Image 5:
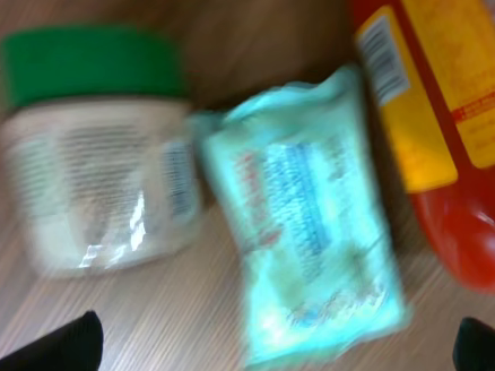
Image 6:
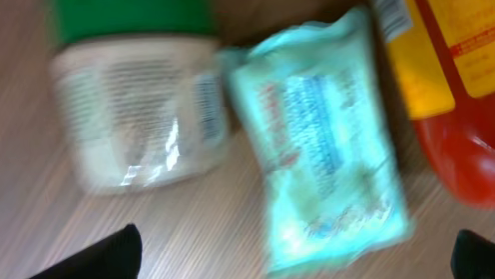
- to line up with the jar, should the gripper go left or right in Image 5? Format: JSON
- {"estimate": "left"}
